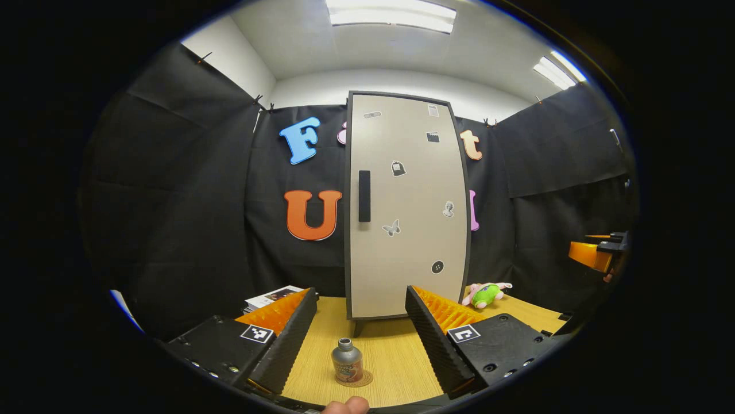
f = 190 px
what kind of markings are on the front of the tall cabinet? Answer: It has small scattered black, white and grey stickers, including one shaped like a butterfly.
I'd like the distance from the camera to the closed cabinet door at pixel (406, 207). Use a full sentence. Answer: The distance from the camera to the closed cabinet door at pixel (406, 207) is 492 millimeters.
The point at (434, 332) — depth? Use a full sentence. Answer: The estimated depth of the point at (434, 332) from the camera is 77 millimeters.
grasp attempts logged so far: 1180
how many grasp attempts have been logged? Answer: 1180 grasp attempts
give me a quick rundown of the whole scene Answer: A gripper with black and orange fingers is facing a tall beige cabinet with a dark frame on a wooden surface. A small grey bottle sits in front of it and a pink and green plush toy is off to the right. Black fabric covers the walls behind, with big colourful letters hung on it.
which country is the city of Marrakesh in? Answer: Marrakesh is in Morocco.
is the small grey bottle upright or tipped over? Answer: Standing upright
